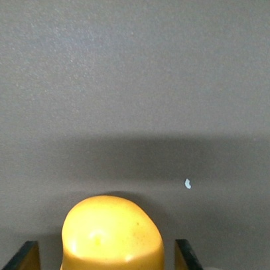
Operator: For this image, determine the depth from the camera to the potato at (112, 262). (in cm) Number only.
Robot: 13.0
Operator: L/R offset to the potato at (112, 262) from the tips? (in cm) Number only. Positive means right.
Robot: 0.4
